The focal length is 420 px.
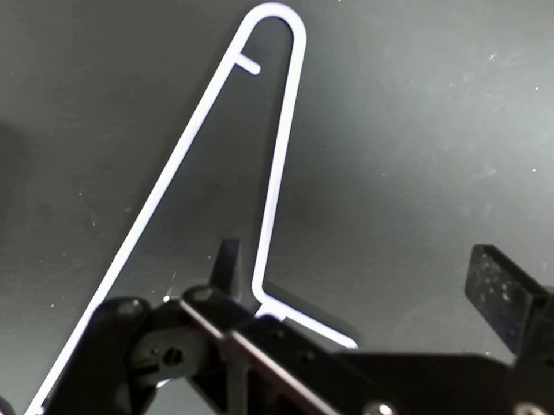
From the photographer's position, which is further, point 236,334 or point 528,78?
point 528,78

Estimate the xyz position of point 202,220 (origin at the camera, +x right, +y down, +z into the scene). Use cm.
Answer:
(-5.1, 0.9, 28.8)

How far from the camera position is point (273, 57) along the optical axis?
254mm

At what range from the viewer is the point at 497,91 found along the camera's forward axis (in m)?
0.264

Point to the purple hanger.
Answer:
(280, 150)

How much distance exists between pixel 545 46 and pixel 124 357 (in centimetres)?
28.6

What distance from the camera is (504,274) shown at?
13.5 centimetres

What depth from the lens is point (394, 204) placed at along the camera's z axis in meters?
0.289

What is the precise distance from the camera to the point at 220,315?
106 millimetres

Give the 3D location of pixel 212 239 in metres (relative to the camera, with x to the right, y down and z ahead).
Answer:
(-0.045, 0.022, 0.293)

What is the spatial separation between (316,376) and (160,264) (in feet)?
0.781

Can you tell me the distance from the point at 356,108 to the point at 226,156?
8.8 centimetres

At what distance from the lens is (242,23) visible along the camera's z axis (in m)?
0.246

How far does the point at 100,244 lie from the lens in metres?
0.292

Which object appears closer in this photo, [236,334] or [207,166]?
[236,334]

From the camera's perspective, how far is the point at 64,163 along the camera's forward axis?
27.2 centimetres

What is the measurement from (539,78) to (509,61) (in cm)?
2.3

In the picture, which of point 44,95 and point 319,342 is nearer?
point 44,95
